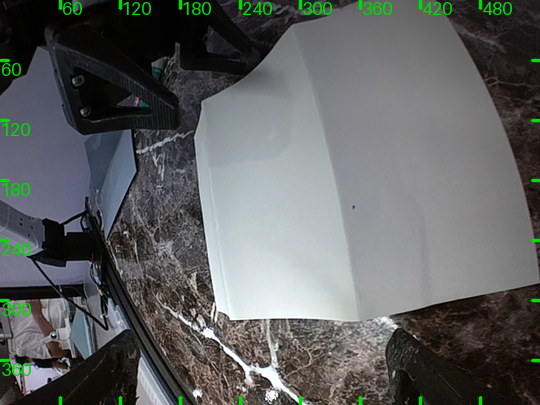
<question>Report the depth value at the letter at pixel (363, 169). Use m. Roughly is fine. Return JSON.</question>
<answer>{"answer_m": 0.12}</answer>
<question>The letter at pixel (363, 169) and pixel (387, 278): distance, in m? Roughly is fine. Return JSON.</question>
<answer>{"answer_m": 0.05}</answer>
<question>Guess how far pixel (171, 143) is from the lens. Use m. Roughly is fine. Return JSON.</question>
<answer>{"answer_m": 0.27}</answer>
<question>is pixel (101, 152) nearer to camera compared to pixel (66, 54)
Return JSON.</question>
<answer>{"answer": false}</answer>
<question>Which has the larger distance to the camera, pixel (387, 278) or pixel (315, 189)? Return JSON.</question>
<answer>{"answer": "pixel (315, 189)"}</answer>
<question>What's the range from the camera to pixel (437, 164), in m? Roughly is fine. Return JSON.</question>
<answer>{"answer_m": 0.10}</answer>
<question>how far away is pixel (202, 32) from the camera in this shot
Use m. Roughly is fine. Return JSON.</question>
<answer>{"answer_m": 0.18}</answer>
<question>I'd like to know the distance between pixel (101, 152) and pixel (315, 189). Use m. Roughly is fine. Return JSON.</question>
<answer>{"answer_m": 0.51}</answer>
